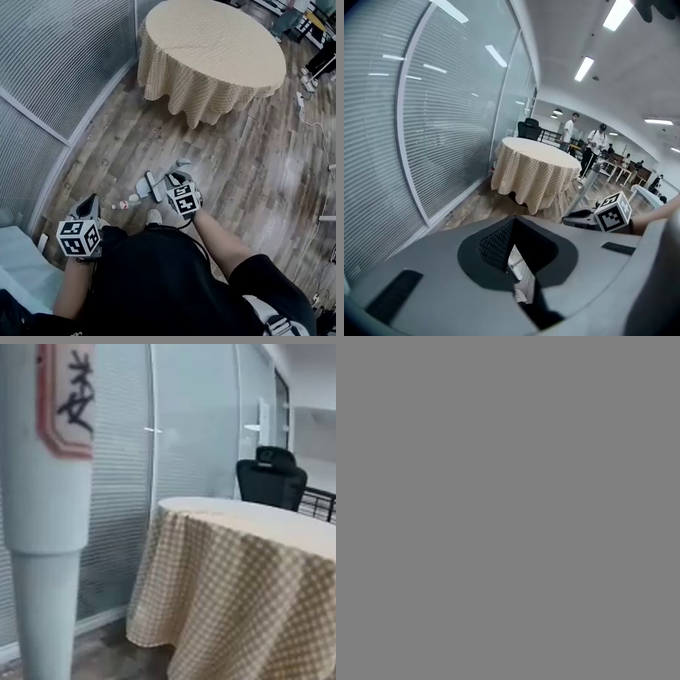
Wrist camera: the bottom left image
depth at the upright white broom handle seen at (44, 506): 5.5 cm
proximity winner the spot at pixel (183, 475) vs the spot at pixel (230, 496): The spot at pixel (183, 475)
the spot at pixel (104, 439) distance from lens: 104.7 cm
camera range gap the spot at pixel (150, 658) over the spot at pixel (221, 638): 45.0 cm
farther from lens, the spot at pixel (161, 433) or the spot at pixel (207, 671): The spot at pixel (161, 433)
the upright white broom handle seen at (44, 506) ↔ the spot at pixel (150, 658) distance: 118.4 cm
